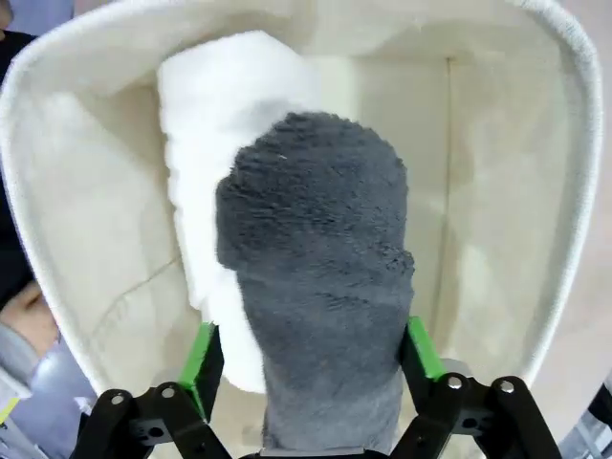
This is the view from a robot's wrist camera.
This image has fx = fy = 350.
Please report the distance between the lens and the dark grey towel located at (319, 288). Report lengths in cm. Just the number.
10.4
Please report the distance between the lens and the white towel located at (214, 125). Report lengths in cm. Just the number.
14.5
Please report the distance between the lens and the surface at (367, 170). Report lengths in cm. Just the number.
10.0
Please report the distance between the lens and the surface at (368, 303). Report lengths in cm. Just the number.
10.7
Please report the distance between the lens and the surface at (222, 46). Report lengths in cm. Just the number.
12.9
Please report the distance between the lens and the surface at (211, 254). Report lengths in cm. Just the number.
17.3
